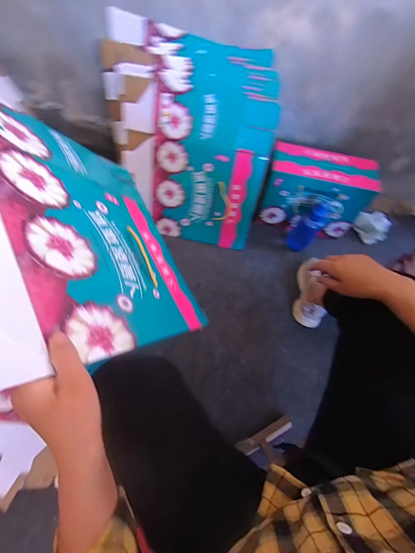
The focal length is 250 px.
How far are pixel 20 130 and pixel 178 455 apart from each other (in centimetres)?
59.0

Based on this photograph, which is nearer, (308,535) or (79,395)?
(79,395)

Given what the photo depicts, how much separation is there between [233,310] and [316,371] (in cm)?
30.9

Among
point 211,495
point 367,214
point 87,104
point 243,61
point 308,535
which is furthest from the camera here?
point 367,214

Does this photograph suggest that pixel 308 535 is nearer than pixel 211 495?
Yes

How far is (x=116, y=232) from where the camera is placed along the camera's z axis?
456 mm

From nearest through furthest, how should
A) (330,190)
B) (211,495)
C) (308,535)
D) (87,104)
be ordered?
1. (308,535)
2. (211,495)
3. (330,190)
4. (87,104)

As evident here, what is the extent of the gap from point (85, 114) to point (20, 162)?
29.32 inches

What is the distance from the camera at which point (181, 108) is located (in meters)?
0.737

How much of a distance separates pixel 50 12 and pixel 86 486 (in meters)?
1.103

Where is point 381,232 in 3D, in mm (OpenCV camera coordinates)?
(722, -183, 1051)

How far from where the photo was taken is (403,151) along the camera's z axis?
100.0 cm

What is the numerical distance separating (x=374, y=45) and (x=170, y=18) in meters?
0.559

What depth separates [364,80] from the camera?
2.509ft

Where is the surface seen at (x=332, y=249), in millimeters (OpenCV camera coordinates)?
(549, -120, 1116)

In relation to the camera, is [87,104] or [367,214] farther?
[367,214]

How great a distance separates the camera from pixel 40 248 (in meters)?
0.300

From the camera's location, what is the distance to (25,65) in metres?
0.796

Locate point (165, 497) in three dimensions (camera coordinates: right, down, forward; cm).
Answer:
(-6.5, 34.3, 39.2)

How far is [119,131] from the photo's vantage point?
815 mm

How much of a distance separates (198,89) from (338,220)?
635mm

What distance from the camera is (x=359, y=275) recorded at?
0.396 meters

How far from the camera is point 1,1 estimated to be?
0.675 metres
